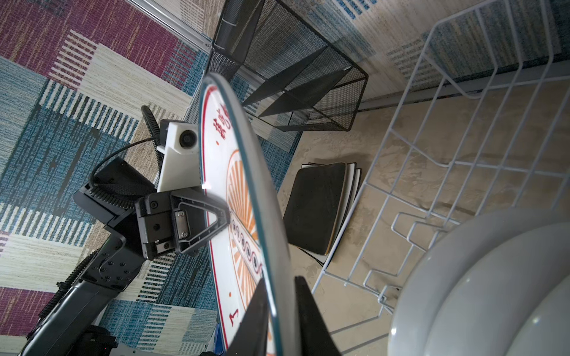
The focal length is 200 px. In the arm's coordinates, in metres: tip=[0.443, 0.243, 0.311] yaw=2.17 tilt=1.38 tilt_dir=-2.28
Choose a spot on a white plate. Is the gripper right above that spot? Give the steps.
White plate: pixel (446, 262)
Spot straight below the gripper: (404, 320)
Gap right in the image ≈ 0.040 m
Gap up in the image ≈ 0.026 m
Image right, in the arm's axes = (cos(yaw), sin(yaw)) = (cos(2.17), sin(2.17)) = (-0.564, 0.826)
Image up, in the arm's axes = (-sin(yaw), cos(yaw)) = (-0.826, -0.564)
Move = gap right × image right + gap up × image up = 0.040 × (-0.564, 0.826) + 0.026 × (-0.826, -0.564) = (-0.044, 0.018) m
Target = tip + move = (0.443, 0.243) + (-0.044, 0.018) = (0.399, 0.261) m
Distance to move = √((-0.044)² + 0.018²) = 0.048 m
Lined up (within 0.02 m)? 0.048 ≥ 0.02, so no
